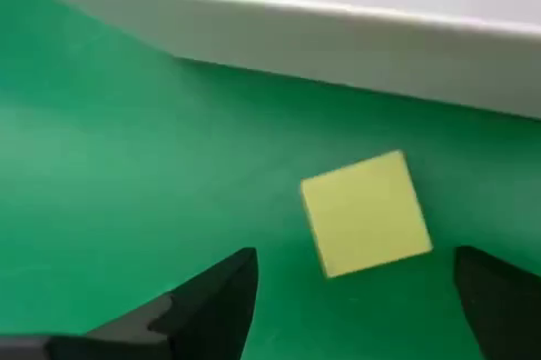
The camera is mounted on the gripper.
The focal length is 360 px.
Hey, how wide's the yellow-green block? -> around 1.2 inches
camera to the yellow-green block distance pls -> around 4.0 inches
